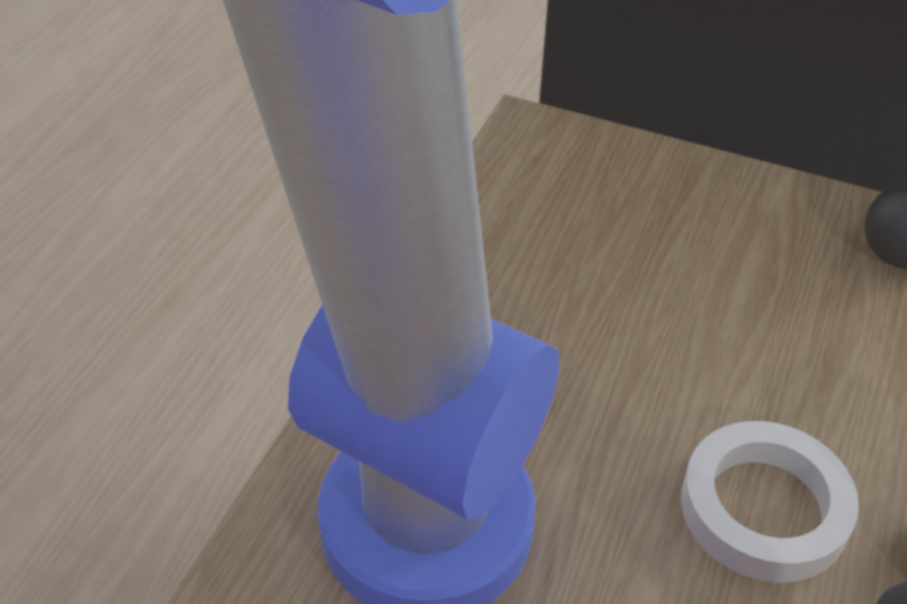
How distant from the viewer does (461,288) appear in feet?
1.671

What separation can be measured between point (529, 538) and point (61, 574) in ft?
3.623

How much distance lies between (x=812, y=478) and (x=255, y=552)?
37.7 cm

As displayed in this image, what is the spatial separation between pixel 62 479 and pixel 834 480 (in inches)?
50.98

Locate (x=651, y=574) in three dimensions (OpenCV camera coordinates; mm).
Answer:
(128, 176, 721)

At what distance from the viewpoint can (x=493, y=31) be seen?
2565mm

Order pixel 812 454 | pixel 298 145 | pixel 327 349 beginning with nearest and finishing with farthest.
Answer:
pixel 298 145, pixel 327 349, pixel 812 454

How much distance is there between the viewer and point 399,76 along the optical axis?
15.26 inches

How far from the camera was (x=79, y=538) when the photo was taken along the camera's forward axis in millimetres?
1637

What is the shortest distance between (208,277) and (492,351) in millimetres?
1496

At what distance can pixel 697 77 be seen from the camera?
1158mm

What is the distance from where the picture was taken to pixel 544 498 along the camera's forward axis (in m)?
0.759

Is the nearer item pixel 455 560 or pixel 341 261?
pixel 341 261

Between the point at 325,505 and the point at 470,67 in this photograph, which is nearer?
the point at 325,505

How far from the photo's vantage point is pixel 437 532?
2.209 ft

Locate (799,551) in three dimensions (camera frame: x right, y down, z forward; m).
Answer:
(0.219, 0.158, 0.706)

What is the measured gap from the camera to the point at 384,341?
0.519m

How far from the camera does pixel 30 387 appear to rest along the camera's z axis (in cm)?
183.0

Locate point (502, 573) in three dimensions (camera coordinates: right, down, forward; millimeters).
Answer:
(30, 167, 685)

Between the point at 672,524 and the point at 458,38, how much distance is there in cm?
43.8

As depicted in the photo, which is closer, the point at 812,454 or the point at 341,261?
the point at 341,261

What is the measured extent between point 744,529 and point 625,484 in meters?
0.088

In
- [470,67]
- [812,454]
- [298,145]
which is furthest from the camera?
[470,67]
